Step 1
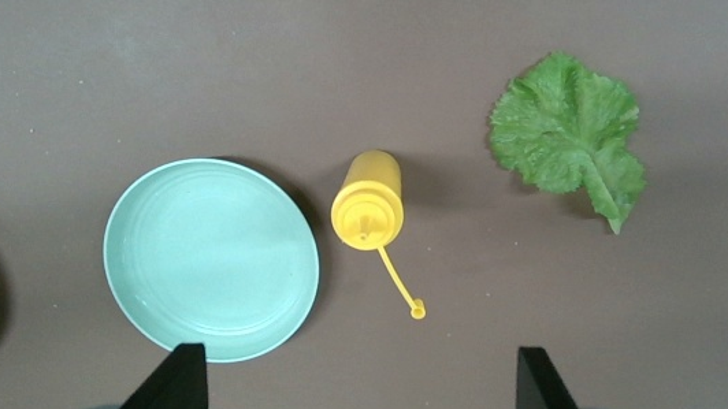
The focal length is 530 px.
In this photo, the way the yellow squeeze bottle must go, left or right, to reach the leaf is right.
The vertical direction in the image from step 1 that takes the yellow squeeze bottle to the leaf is up.
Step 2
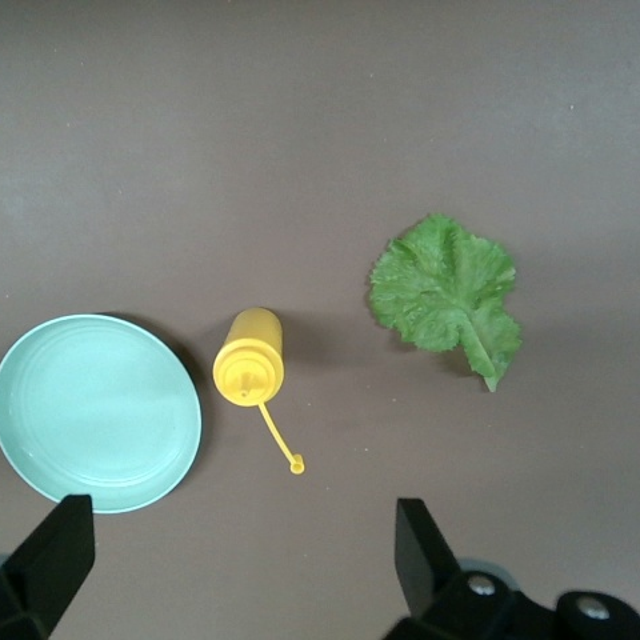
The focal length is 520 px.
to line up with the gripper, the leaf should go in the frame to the left.
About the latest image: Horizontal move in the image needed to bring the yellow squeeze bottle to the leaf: right.
